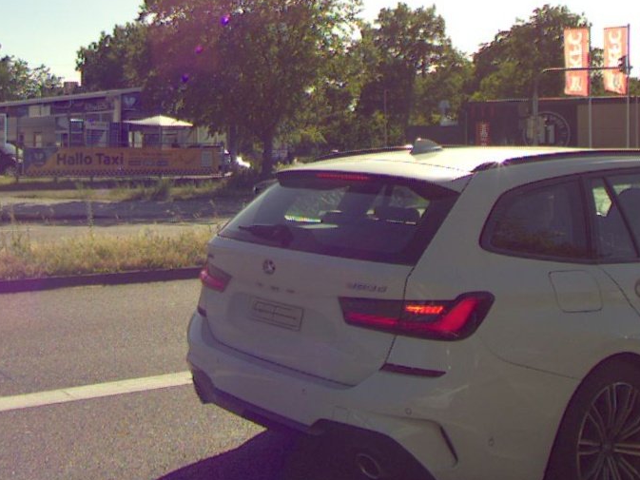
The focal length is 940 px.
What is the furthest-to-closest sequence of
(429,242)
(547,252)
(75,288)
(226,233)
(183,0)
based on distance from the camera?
(183,0), (75,288), (226,233), (547,252), (429,242)

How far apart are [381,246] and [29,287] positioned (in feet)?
19.4

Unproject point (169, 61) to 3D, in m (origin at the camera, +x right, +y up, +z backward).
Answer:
(-4.86, 5.56, -29.99)

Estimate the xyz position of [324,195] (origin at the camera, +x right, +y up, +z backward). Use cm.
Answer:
(1, 18, -400)

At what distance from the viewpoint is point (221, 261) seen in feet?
13.7

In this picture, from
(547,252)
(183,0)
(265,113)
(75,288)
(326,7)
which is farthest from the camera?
(326,7)

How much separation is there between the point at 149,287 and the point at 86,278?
713mm

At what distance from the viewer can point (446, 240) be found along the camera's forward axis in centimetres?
365

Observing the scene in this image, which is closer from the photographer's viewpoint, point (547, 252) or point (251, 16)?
point (547, 252)

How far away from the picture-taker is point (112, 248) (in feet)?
33.1

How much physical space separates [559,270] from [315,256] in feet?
3.13

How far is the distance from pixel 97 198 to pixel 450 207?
23.8 metres

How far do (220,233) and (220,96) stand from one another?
89.8 ft

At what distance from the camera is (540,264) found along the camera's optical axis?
12.7 ft

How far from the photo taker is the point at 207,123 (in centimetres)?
3119

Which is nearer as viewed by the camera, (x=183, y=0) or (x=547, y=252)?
(x=547, y=252)

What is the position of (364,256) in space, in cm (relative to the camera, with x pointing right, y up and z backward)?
(15, -5, -358)

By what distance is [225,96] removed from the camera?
3116 centimetres

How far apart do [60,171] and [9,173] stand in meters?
2.08

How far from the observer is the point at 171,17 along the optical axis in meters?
29.5

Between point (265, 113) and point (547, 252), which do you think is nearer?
point (547, 252)

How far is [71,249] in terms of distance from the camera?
9699mm

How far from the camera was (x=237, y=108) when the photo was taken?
30190 mm
